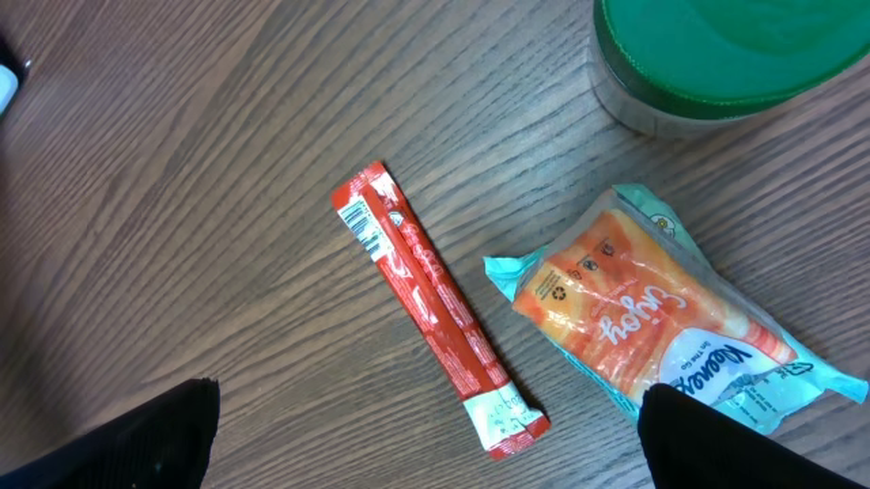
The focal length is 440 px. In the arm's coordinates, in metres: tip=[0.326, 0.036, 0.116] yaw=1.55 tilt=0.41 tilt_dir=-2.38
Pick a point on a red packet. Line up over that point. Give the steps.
Red packet: pixel (370, 203)
Going straight down, the gripper lands at: (501, 289)
Offset right in the picture ~ -0.068 m
Offset up in the picture ~ 0.036 m
Picture right, in the arm's axes = (cos(yaw), sin(yaw)) = (cos(1.55), sin(1.55)) = (0.021, 1.000)
Picture up, in the arm's axes = (-sin(yaw), cos(yaw)) = (-1.000, 0.021)
Move = offset right * picture right + offset up * picture up = -0.068 * (0.021, 1.000) + 0.036 * (-1.000, 0.021) = (-0.037, -0.067) m
Target = tip + move = (0.326, 0.036) + (-0.037, -0.067) = (0.289, -0.031) m
Distance to move = sqrt((-0.037)**2 + (-0.067)**2) = 0.077 m
Lined up before the move (within 0.02 m)? 0.077 >= 0.02, so no
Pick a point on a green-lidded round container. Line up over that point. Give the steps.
Green-lidded round container: pixel (704, 60)
Going straight down, the gripper lands at: (501, 289)
Offset right in the picture ~ 0.056 m
Offset up in the picture ~ 0.076 m
Picture right, in the arm's axes = (cos(yaw), sin(yaw)) = (cos(1.55), sin(1.55)) = (0.021, 1.000)
Picture up, in the arm's axes = (-sin(yaw), cos(yaw)) = (-1.000, 0.021)
Move = offset right * picture right + offset up * picture up = 0.056 * (0.021, 1.000) + 0.076 * (-1.000, 0.021) = (-0.075, 0.058) m
Target = tip + move = (0.326, 0.036) + (-0.075, 0.058) = (0.251, 0.094) m
Distance to move = sqrt((-0.075)**2 + 0.058**2) = 0.095 m
Lined up before the move (within 0.02 m)? 0.095 >= 0.02, so no
